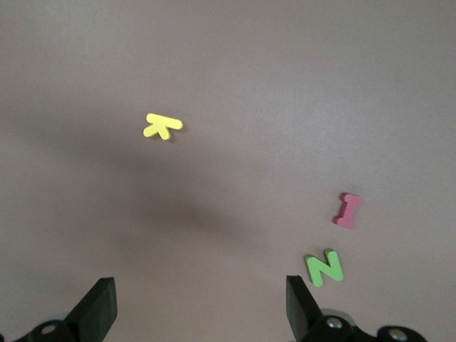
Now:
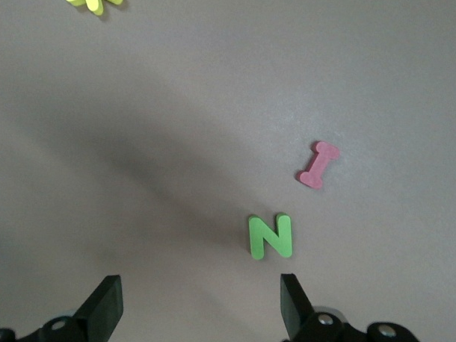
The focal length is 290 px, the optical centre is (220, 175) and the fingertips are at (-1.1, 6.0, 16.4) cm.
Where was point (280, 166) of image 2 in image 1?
[320, 215]
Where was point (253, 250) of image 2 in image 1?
[314, 280]
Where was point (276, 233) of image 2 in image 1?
[328, 265]
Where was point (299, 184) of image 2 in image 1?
[337, 226]
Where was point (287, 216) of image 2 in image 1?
[334, 251]
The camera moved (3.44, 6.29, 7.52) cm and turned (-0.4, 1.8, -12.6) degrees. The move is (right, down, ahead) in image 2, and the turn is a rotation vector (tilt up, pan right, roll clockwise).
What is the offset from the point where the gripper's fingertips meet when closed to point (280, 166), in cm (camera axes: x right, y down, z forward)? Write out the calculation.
Same point in image 1: (320, 215)
Lens distortion: small
With the camera's turn undone = (320, 215) rotated by (0.4, -1.8, 12.6) degrees = (299, 232)
Parallax in y = 232 − 166 = 66 px
Pixels from centre = 232 − 175 = 57 px
Depth = (focal length × move down − pixels from centre × move ahead) ÷ parallax = (290 × 6.29 − 57 × 7.52) ÷ 66 = (1824.1 − 428.64) ÷ 66 = 1395.46 ÷ 66 = 21.1 cm
Right of the camera = (x − centre x) × depth ÷ focal length = (280 − 220) × 21.1 ÷ 290 = 4.4 cm
Down from the camera = (y − centre y) × depth ÷ focal length = (166 − 175) × 21.1 ÷ 290 = -0.7 cm
From the fingertips = (right, down, depth) − fingertips = (4.4, -0.7, 21.1) − (-1.1, 6.0, 16.4) = (5.5, -6.7, 4.7) cm
Between the fingers? no
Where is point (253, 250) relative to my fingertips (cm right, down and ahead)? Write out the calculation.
Same point in image 1: (314, 280)
Lens distortion: small
With the camera's turn undone = (314, 280) rotated by (0.4, -1.8, 12.6) degrees = (279, 294)
Parallax in y = 294 − 250 = 44 px
Pixels from centre = 294 − 175 = 119 px
Depth = (focal length × move down − pixels from centre × move ahead) ÷ parallax = (290 × 6.29 − 119 × 7.52) ÷ 44 = (1824.1 − 894.88) ÷ 44 = 929.22 ÷ 44 = 21.1 cm
Right of the camera = (x − centre x) × depth ÷ focal length = (253 − 220) × 21.1 ÷ 290 = 2.4 cm
Down from the camera = (y − centre y) × depth ÷ focal length = (250 − 175) × 21.1 ÷ 290 = 5.5 cm
From the fingertips = (right, down, depth) − fingertips = (2.4, 5.5, 21.1) − (-1.1, 6.0, 16.4) = (3.5, -0.5, 4.7) cm
Between the fingers? no
